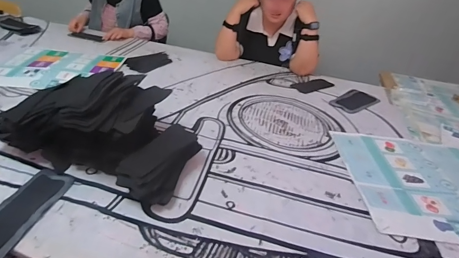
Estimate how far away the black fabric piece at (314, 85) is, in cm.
130.2
